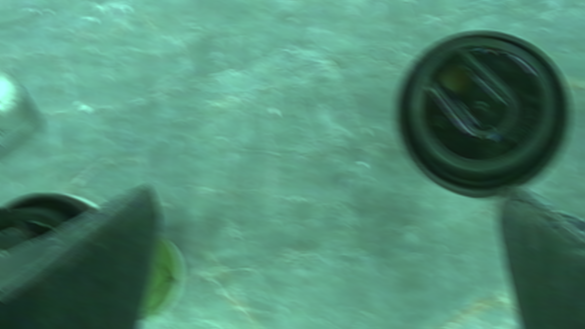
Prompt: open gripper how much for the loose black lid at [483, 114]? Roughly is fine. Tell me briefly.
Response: Approximately 88mm.

